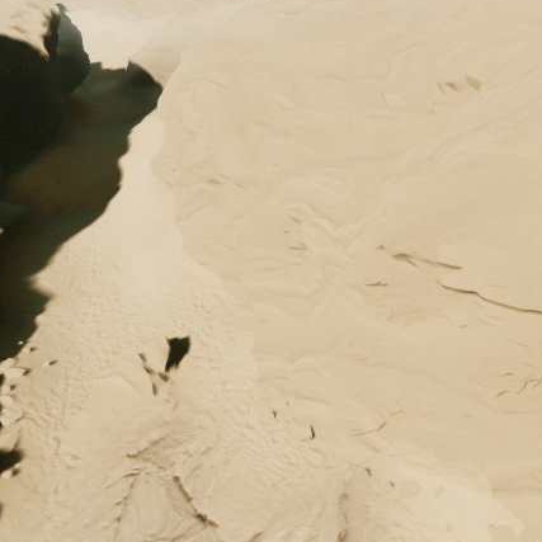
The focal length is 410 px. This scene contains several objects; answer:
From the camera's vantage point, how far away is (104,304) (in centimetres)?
2298

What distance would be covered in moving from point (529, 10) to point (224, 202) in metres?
15.6

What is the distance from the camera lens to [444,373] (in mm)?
13296

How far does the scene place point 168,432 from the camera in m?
16.4

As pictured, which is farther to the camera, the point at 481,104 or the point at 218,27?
the point at 218,27

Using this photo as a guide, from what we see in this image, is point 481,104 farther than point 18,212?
No

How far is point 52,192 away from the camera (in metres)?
31.0

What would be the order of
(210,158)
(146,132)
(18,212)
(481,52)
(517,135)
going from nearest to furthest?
(517,135) < (481,52) < (210,158) < (18,212) < (146,132)

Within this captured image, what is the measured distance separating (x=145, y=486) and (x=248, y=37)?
19.2 metres

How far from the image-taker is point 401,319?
14.2 metres

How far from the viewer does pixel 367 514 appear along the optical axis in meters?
13.1

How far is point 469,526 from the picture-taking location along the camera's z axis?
12015 mm

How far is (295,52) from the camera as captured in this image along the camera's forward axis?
1853 cm

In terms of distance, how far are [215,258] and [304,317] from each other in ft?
24.0

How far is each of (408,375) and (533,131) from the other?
8.60m

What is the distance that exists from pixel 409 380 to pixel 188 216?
16.1m

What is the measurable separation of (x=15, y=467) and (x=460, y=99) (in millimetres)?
20502

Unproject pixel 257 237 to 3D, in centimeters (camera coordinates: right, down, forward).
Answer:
(-58, -170, 1992)

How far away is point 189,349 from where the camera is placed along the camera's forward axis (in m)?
19.3

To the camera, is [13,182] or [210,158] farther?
[13,182]

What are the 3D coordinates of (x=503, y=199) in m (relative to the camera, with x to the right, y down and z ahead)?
(6.28, -1.92, 10.08)

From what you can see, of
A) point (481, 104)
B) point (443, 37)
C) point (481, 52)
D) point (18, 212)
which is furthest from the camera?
point (18, 212)

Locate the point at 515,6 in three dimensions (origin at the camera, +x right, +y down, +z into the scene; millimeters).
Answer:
(8271, -8936, 11854)
